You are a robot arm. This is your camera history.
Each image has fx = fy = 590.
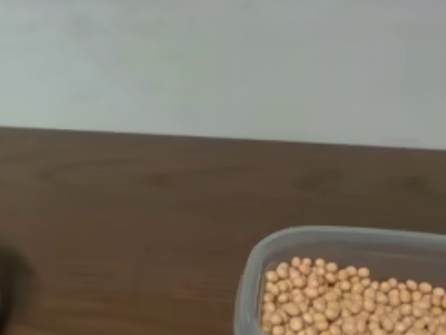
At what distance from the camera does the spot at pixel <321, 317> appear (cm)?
28.3 cm

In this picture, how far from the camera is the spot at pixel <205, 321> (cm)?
36.6 cm

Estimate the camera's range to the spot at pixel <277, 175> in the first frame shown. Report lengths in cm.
54.8 cm

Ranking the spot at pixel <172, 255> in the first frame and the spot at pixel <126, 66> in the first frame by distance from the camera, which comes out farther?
The spot at pixel <126, 66> in the first frame

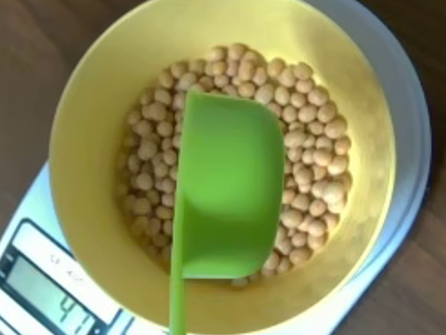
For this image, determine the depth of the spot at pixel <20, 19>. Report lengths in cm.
31.6 cm

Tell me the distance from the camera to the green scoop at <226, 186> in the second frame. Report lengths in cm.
12.4 cm

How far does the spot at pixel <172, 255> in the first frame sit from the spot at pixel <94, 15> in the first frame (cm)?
27.7 cm

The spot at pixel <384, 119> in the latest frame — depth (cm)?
19.0 cm

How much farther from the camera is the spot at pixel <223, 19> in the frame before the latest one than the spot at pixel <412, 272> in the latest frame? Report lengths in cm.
30.5 cm

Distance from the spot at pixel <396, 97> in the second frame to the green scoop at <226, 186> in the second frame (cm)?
12.9 cm

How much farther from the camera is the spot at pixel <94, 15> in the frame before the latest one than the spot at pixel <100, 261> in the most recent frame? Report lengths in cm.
36.8 cm

